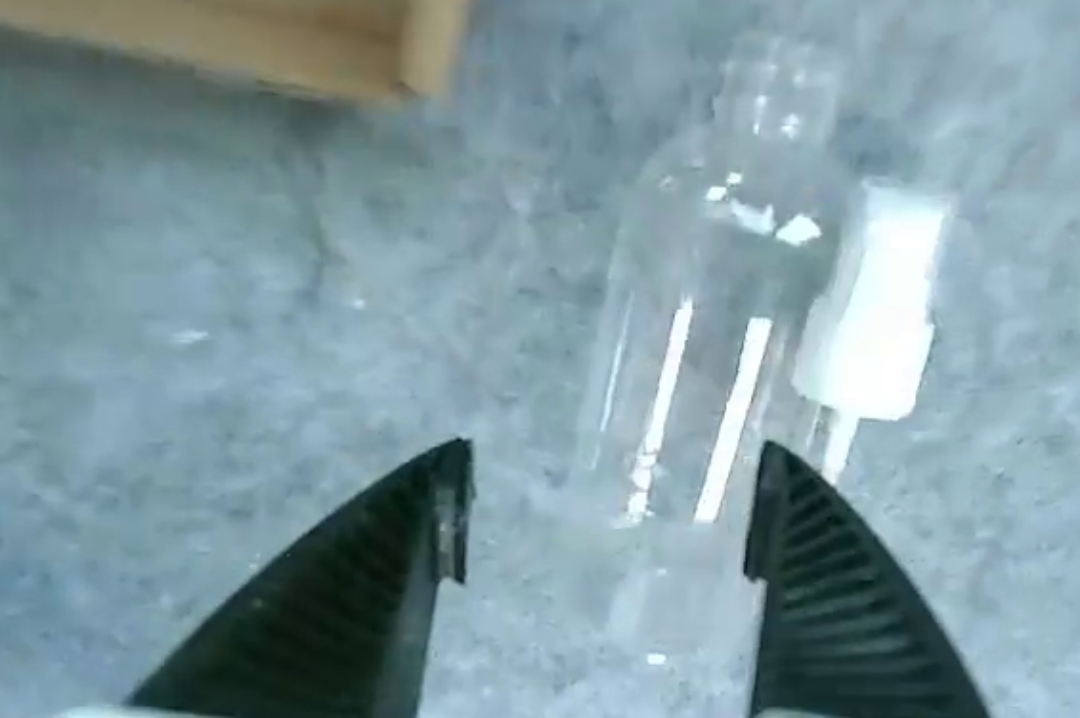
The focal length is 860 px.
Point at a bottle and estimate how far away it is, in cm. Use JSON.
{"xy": [742, 308], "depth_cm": 17.6}
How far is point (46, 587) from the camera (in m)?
0.206
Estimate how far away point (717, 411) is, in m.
0.185
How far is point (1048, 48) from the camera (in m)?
0.157
